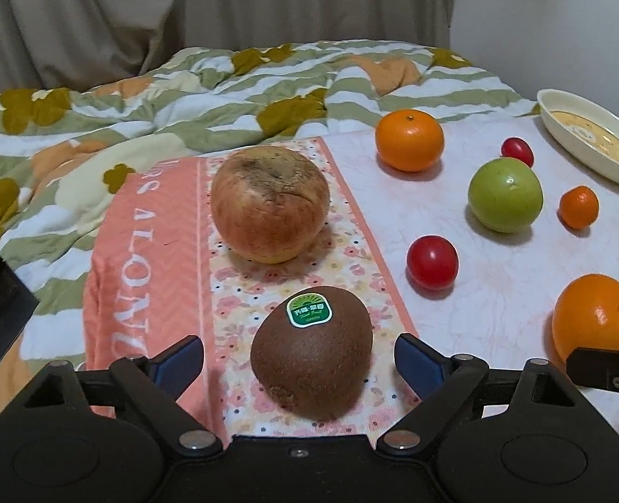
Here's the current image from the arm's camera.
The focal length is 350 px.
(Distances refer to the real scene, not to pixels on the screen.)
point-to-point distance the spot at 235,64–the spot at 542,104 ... 914 mm.
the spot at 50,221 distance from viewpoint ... 519 mm.
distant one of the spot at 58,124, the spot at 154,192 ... The spot at 58,124.
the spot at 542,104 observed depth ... 311 mm.
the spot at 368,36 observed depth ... 1287 mm.
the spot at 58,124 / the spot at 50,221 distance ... 355 mm.
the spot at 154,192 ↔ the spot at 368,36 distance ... 1409 mm.
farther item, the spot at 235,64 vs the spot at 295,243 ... The spot at 235,64.
